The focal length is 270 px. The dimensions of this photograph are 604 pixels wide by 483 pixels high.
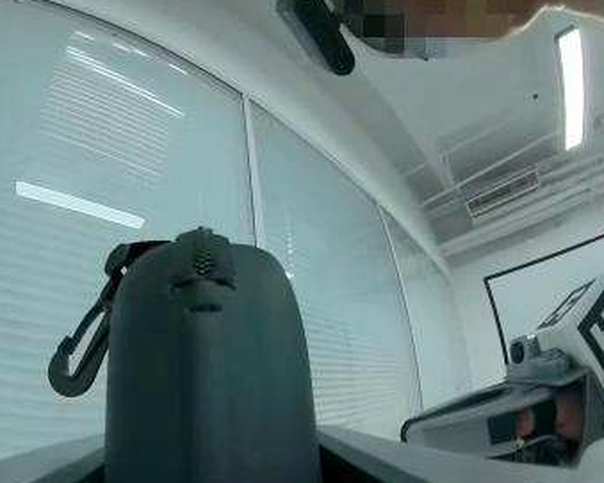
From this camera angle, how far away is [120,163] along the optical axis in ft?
1.603

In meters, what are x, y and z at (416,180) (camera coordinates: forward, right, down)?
(3.274, 1.348, -0.730)

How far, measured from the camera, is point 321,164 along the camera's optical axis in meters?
1.348

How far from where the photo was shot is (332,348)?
79.4cm

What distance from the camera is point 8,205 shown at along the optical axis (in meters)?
0.274

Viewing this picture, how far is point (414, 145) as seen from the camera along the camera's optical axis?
110.76 inches

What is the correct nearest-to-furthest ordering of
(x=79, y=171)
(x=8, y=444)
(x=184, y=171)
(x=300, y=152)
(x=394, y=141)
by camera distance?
(x=8, y=444), (x=79, y=171), (x=184, y=171), (x=300, y=152), (x=394, y=141)

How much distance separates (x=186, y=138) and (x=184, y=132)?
22 mm

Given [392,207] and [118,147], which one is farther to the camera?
[392,207]

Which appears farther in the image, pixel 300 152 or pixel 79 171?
pixel 300 152

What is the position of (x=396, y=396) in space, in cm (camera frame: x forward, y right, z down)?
(104.3, 43.6, 63.2)

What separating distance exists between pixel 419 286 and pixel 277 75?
1.651m

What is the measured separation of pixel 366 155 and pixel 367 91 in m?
0.582

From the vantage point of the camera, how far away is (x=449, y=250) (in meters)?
3.477

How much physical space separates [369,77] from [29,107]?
2.311 meters

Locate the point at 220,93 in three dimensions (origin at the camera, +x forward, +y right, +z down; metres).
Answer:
(0.958, -0.277, -0.570)

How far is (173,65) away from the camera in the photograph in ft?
2.727

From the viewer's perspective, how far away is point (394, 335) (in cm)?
123.9

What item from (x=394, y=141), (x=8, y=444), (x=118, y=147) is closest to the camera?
(x=8, y=444)

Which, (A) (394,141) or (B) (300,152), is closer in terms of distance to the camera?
(B) (300,152)

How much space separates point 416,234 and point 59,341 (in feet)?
8.589

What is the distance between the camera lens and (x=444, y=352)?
1.991m

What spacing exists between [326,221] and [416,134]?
2.124 metres
